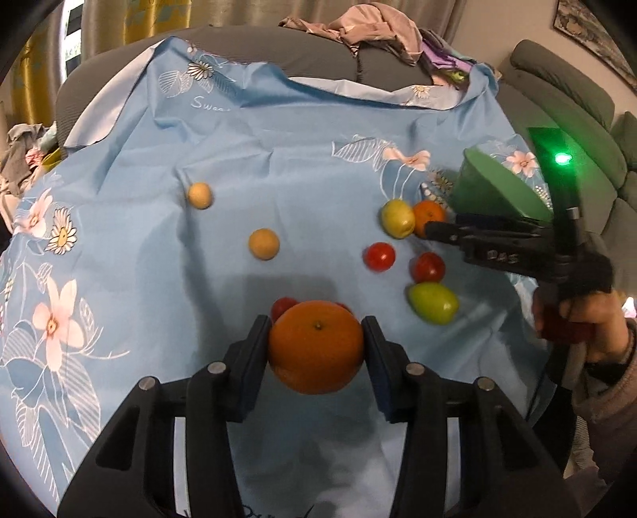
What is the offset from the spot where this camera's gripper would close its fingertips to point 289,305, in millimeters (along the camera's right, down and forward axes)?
(-20, -4, 33)

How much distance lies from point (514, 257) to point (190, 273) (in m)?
0.218

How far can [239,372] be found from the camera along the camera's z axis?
0.072 metres

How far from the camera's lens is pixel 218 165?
0.784 feet

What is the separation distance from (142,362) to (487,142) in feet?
2.996

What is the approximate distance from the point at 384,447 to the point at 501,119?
0.937m

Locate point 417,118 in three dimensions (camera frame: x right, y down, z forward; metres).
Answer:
(0.241, -0.346, 0.489)

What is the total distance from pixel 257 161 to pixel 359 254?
15.6 centimetres

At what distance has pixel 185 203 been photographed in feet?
0.666

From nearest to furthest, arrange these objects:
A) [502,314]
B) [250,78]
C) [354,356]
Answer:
[354,356], [502,314], [250,78]

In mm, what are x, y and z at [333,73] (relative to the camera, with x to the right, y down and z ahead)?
(33, -461, 472)

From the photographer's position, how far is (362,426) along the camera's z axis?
5.06 inches

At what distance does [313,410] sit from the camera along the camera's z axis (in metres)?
0.136

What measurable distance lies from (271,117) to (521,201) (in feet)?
1.586

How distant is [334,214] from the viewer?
0.256 m

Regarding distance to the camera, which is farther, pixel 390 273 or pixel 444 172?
pixel 444 172

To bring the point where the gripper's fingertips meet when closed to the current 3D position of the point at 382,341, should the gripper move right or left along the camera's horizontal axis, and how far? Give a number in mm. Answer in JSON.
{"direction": "right", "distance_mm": 25}

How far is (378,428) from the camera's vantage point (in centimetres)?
12.7

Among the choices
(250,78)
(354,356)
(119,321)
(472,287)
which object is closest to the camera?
(354,356)

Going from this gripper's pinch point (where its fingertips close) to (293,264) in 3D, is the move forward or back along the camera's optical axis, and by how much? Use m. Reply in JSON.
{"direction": "forward", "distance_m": 0.078}

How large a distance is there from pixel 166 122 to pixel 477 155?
52.6 cm

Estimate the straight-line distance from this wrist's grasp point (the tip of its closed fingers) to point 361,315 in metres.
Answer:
0.067

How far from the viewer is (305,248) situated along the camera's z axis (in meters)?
0.221

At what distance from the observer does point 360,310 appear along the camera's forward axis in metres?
0.191

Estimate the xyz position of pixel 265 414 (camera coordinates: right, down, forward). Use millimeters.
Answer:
(-34, 97, 128)

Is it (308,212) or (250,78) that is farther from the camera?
(250,78)

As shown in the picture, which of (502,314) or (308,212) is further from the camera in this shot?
(308,212)
